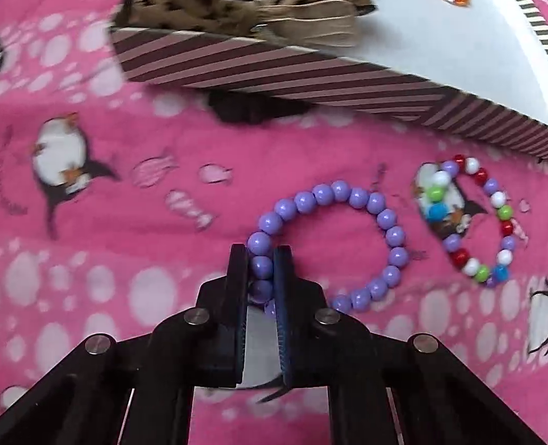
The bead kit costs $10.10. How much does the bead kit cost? The bead kit costs $10.10.
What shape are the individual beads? Round, like small balls.
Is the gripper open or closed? Nearly closed.
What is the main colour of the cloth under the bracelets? Bright pink.
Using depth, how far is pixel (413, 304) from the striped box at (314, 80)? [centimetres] about 11.2 cm
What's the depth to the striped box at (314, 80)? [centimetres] about 12.3 cm
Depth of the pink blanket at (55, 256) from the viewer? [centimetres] about 11.5 cm
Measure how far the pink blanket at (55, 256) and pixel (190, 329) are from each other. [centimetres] about 8.3 cm
